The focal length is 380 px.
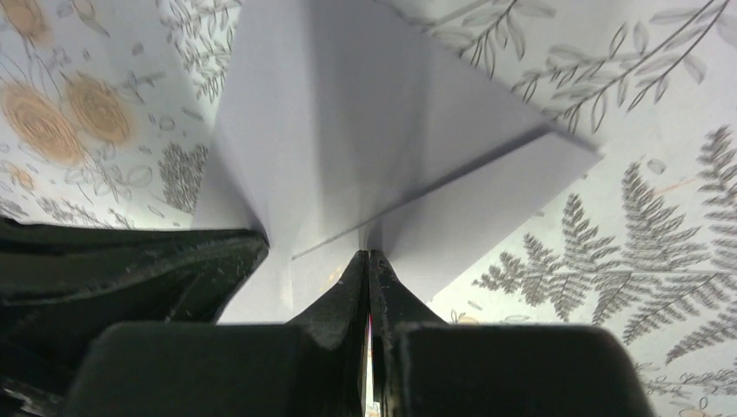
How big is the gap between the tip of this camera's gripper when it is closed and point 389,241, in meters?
0.010

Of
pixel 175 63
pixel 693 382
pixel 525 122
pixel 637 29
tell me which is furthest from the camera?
pixel 693 382

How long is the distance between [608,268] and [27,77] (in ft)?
0.779

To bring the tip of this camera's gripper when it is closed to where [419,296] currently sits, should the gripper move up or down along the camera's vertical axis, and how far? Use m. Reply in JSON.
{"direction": "down", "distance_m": 0.019}

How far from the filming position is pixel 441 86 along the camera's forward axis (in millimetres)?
108

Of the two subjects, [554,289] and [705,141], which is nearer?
[705,141]

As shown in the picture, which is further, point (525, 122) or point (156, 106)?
point (156, 106)

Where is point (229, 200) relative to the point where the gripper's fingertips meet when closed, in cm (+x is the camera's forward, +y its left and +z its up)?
(1.4, 6.1, 2.4)

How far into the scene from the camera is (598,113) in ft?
0.330

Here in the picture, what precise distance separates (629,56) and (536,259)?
0.234 ft

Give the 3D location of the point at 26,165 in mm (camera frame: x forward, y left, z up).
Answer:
(192, 179, 24)

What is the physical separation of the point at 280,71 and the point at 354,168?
1.56 inches

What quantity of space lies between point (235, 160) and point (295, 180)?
2.6 centimetres

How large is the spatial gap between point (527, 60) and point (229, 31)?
88mm

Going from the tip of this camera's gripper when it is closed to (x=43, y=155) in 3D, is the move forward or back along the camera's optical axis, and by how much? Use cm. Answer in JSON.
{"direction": "forward", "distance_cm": 3.4}

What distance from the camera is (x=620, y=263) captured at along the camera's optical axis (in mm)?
127

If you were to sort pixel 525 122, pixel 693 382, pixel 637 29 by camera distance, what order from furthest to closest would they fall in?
pixel 693 382 → pixel 525 122 → pixel 637 29

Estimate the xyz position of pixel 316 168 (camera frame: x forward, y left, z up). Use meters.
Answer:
(0.139, 0.020, 0.016)

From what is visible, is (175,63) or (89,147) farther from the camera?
(89,147)

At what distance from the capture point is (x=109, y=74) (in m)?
0.140

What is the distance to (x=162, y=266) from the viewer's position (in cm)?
12.2

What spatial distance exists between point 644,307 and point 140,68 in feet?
0.664

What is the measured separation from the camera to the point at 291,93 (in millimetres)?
123

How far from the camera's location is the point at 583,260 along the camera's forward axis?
0.429 feet

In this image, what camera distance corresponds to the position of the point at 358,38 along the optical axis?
106 millimetres

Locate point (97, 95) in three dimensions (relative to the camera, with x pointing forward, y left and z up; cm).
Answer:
(14.8, 10.9, 4.7)

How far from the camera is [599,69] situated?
9.4 cm
